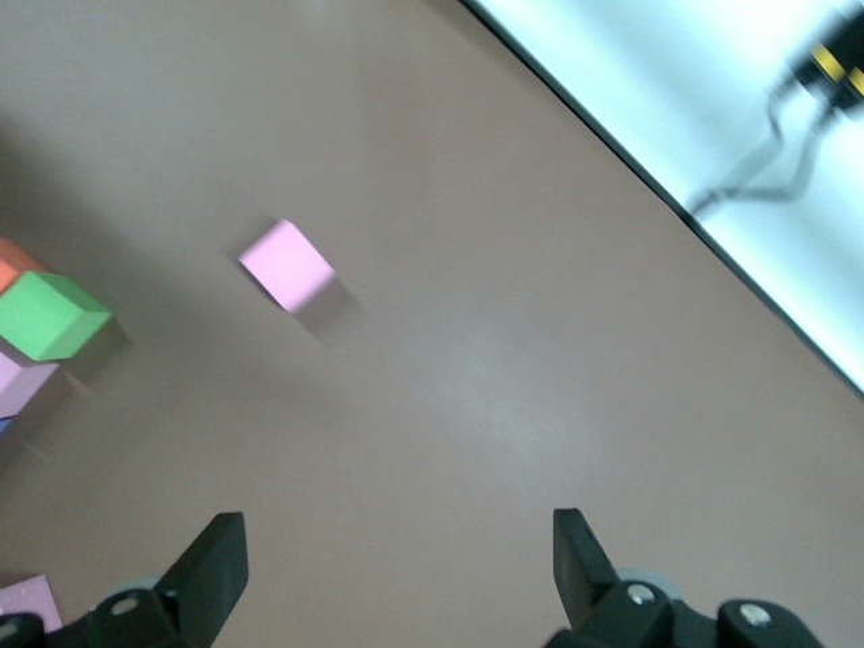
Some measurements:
The sideways correction needed to align the end effector with the pale purple block at pixel <292, 270> is 0.122 m to the left.
For the fingertips to be even with the pale purple block at pixel <292, 270>, the arm must advance 0.345 m.
